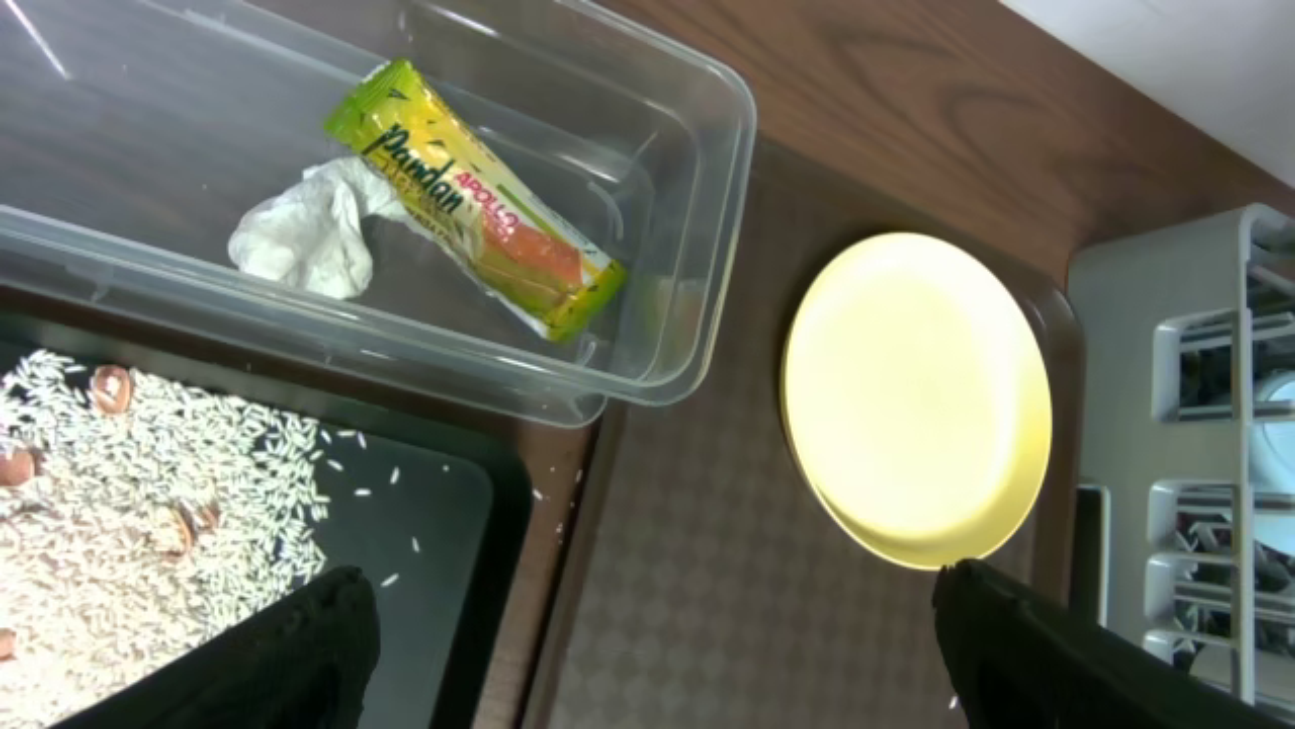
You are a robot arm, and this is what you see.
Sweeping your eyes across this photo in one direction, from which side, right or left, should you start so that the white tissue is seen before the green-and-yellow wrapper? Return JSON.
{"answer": "left"}

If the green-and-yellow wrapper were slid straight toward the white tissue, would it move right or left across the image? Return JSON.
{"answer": "left"}

